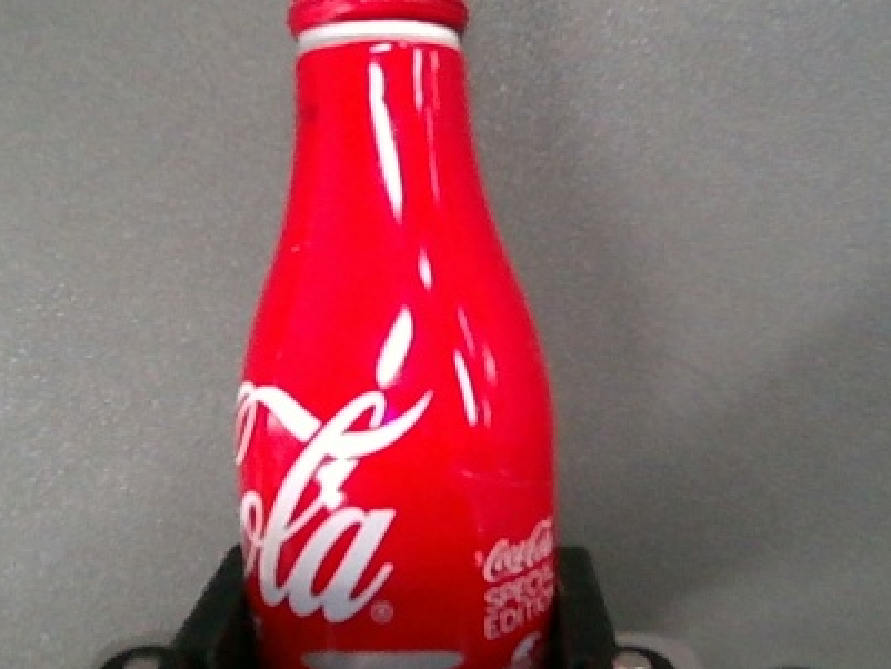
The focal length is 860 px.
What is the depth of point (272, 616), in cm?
12.3
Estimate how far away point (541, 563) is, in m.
0.125
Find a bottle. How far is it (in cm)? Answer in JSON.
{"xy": [394, 394], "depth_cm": 11.5}
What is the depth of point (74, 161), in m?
0.170
